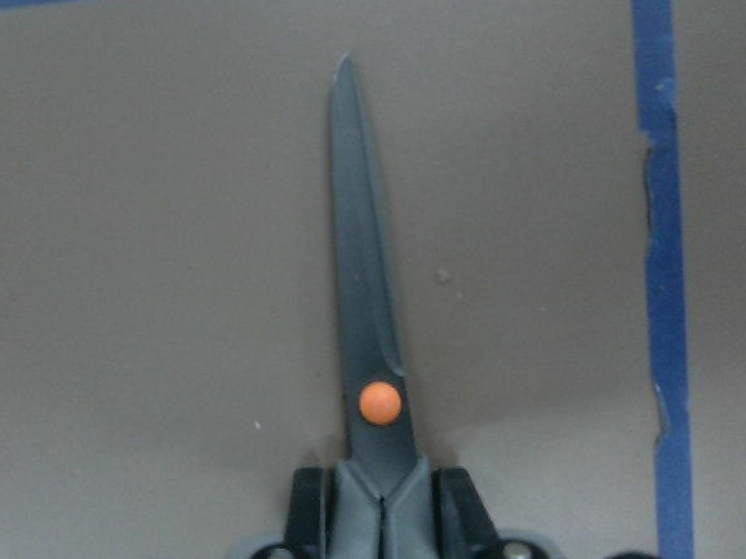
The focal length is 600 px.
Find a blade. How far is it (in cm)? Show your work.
Location: (382, 449)
Endpoints: (334, 84), (389, 493)
Span in pixels = sqrt((389 - 334)^2 + (493 - 84)^2) = 413 px
Real span ≈ 9.9 cm
Distance = focal length * real span / span in pixels = 600 * 9.9 / 413 = 14.4 cm
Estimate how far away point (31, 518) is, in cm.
15.3
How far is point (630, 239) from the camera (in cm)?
15.3
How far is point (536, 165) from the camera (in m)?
0.150
